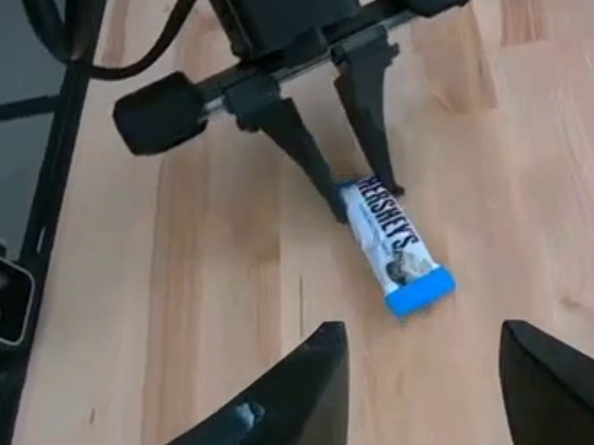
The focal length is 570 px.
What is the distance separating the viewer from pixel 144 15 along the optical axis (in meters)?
0.464

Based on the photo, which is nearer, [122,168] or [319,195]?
[319,195]

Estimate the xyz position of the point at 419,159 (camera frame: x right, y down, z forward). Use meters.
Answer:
(0.071, -0.036, 0.325)

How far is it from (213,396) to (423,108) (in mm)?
201

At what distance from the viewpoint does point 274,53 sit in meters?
0.280

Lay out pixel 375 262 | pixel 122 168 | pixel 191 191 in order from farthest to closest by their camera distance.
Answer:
pixel 122 168 > pixel 191 191 > pixel 375 262

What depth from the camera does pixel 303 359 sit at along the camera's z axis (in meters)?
0.086

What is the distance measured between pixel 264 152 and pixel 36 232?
0.474ft

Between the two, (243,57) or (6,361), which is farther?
(6,361)

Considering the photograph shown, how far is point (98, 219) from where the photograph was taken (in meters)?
0.368

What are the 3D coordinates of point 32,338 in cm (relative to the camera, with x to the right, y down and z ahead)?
(-14.2, 6.4, 33.5)

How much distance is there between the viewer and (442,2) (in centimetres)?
27.8

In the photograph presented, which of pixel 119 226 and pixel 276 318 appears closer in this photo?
pixel 276 318

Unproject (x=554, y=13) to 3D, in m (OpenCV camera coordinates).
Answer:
(0.164, -0.134, 0.354)

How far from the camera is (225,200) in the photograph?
349 millimetres

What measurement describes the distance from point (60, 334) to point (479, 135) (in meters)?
0.257

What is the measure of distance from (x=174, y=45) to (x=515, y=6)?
239 mm

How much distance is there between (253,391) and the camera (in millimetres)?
76

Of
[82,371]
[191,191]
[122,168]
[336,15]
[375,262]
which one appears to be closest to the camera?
[336,15]

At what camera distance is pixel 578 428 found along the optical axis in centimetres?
6.9

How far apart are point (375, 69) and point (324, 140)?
7.2 centimetres

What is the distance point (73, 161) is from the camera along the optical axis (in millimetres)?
400

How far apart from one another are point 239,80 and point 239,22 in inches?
1.10
